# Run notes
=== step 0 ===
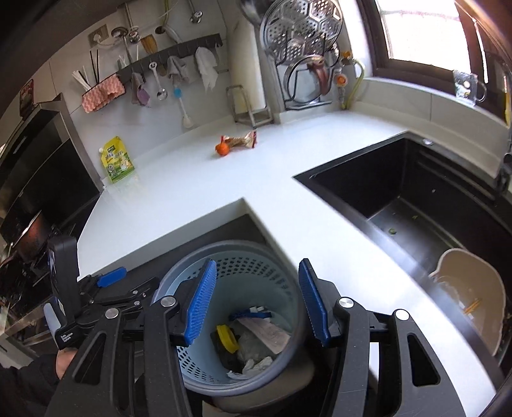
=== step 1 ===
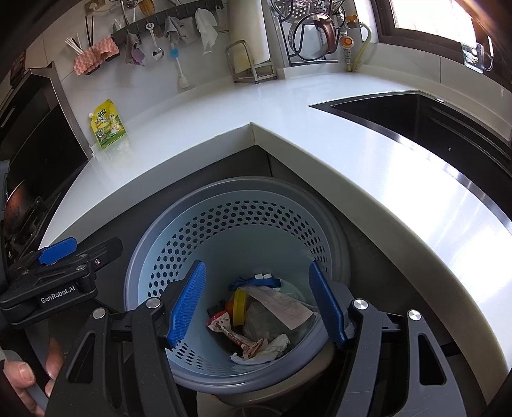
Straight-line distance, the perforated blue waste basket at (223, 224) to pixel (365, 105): 0.33 metres.
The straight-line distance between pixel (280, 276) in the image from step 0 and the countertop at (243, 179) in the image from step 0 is 0.19 metres.
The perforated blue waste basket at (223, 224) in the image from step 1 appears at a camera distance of 0.33 metres.
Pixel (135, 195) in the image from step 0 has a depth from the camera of 0.48 metres.
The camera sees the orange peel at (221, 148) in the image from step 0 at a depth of 0.49 metres.
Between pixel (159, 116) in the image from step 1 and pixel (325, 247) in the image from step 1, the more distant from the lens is pixel (159, 116) in the image from step 1.
